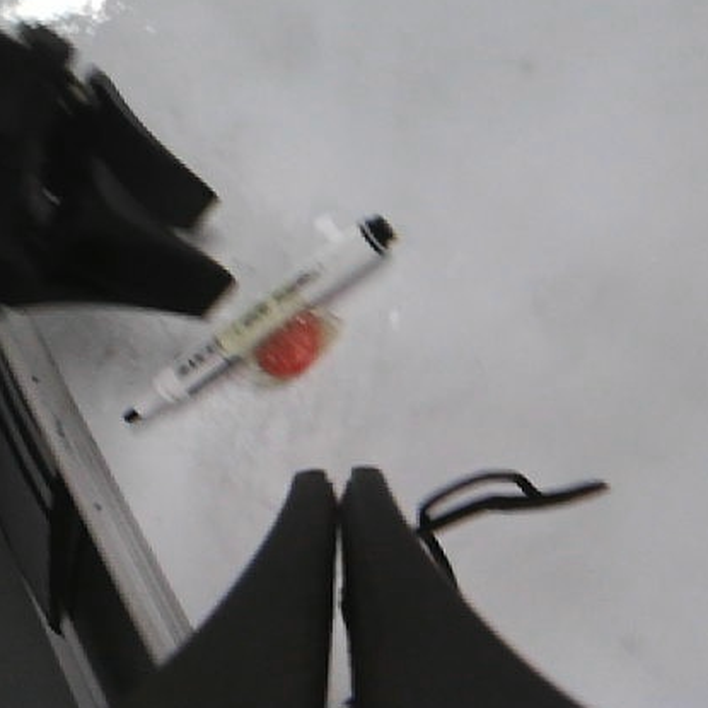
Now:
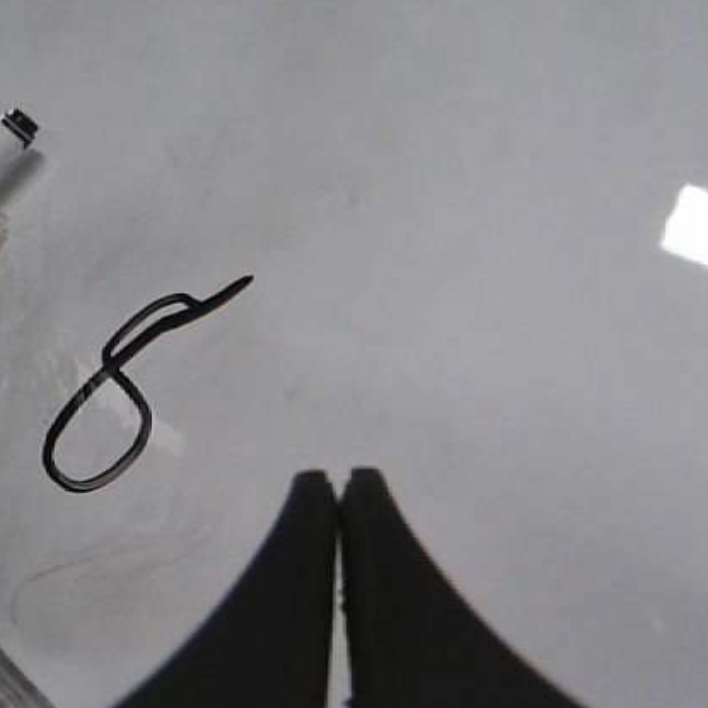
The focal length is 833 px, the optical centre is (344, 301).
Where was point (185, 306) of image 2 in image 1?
[521, 492]
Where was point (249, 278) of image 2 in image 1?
[603, 487]
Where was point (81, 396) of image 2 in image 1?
hidden
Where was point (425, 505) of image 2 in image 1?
out of view
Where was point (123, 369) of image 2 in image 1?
[438, 537]
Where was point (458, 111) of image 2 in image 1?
out of view
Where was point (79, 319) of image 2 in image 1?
[400, 461]
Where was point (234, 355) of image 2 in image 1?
[571, 574]
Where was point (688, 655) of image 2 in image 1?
out of view
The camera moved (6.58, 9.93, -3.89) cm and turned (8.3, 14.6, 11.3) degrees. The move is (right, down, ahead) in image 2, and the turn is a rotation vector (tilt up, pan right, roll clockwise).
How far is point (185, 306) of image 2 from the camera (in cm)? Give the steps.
In image 1: (521, 492)
Lens distortion: small
With the camera's turn undone = (521, 492) rotated by (-8.3, -14.6, -11.3) degrees = (356, 598)
Shift in y = 598 - 306 = 292 px
Pixels from centre = 598 - 301 = 297 px
Depth = (focal length · move down - pixels from centre · move ahead) / shift = (833 · 9.93 - 297 · (-3.89)) / 292 = (8271.69 - (-1155.33)) / 292 = 9427.02 / 292 = 32.3 cm
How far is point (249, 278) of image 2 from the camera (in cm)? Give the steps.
In image 1: (603, 487)
Lens distortion: small
With the camera's turn undone = (603, 487) rotated by (-8.3, -14.6, -11.3) degrees = (432, 571)
Shift in y = 571 - 278 = 293 px
Pixels from centre = 571 - 301 = 270 px
Depth = (focal length · move down - pixels from centre · move ahead) / shift = (833 · 9.93 - 270 · (-3.89)) / 293 = (8271.69 - (-1050.3)) / 293 = 9321.99 / 293 = 31.8 cm
